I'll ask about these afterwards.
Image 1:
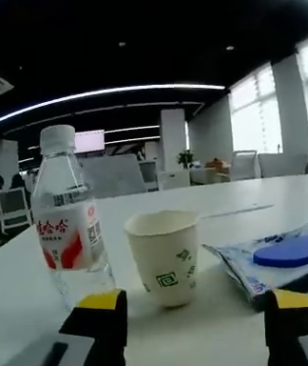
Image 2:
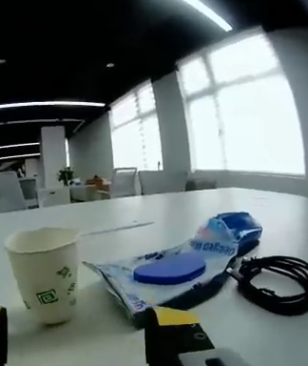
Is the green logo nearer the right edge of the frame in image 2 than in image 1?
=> no
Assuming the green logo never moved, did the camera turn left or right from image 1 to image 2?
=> right
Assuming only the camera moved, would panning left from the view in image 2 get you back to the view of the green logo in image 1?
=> yes
